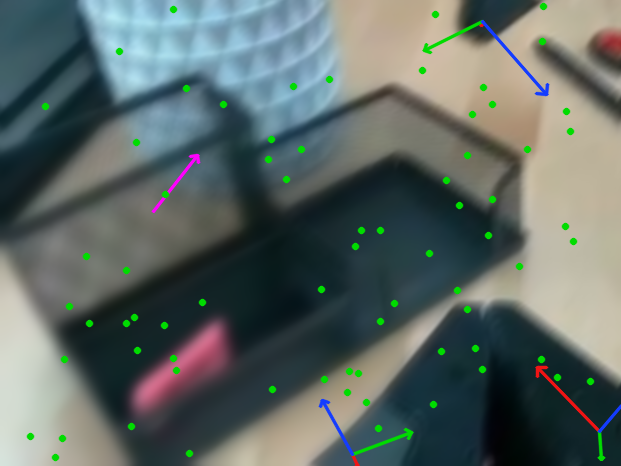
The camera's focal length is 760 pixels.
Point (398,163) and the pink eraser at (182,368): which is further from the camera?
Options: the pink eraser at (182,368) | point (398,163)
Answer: point (398,163)
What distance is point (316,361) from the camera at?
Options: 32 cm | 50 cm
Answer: 32 cm
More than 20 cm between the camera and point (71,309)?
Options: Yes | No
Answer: Yes
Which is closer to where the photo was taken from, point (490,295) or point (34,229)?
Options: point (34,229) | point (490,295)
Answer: point (34,229)
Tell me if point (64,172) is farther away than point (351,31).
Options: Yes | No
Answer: No
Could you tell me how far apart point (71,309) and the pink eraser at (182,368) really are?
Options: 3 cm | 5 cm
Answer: 5 cm
